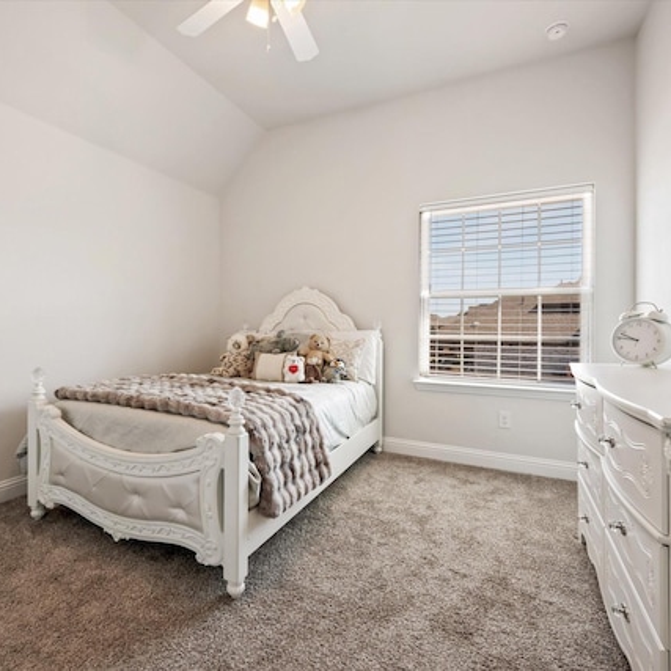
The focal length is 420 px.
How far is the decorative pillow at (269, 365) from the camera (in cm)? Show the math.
Edges: (252, 368), (284, 367)
True size: about 23.3 cm
Size in pixels = sqrt((284 - 252)^2 + (368 - 367)^2) = 32 px
Distance = focal length * true size / size in pixels = 420 * 23.3 / 32 = 305.8 cm
